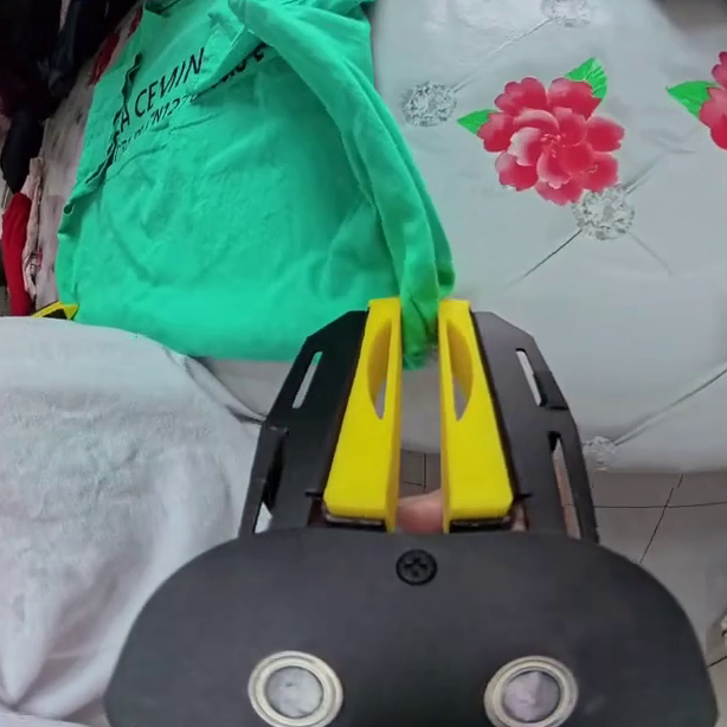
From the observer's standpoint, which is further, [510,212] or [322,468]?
[510,212]

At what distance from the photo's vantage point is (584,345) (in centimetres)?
15.9

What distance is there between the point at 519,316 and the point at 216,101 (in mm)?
317

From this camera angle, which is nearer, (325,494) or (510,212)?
(325,494)

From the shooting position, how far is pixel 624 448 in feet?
0.541

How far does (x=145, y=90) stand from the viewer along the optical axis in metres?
0.284

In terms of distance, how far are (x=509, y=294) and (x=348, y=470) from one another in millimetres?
146

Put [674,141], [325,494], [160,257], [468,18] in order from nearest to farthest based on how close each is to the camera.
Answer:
1. [325,494]
2. [674,141]
3. [468,18]
4. [160,257]

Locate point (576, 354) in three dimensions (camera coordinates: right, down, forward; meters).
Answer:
(0.118, -0.002, 0.162)

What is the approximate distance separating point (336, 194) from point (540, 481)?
0.198 metres

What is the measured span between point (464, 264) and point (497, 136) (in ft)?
0.267

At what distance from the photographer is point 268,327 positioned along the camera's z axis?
232 mm

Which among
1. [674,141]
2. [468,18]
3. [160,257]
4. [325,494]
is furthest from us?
[160,257]

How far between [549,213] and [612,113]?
7.7 centimetres

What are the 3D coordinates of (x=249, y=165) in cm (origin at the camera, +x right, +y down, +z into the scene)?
(-9.5, -15.1, 22.5)

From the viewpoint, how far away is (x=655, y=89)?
9.9cm

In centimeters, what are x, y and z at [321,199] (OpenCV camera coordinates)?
(-3.0, -10.7, 20.3)

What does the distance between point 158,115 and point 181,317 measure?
24.5cm

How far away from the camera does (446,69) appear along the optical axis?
153mm

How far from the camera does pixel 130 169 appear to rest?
0.986 ft

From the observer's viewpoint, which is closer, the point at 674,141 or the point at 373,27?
the point at 674,141

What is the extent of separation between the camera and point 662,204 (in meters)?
0.120

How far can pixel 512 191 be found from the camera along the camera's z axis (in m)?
0.159
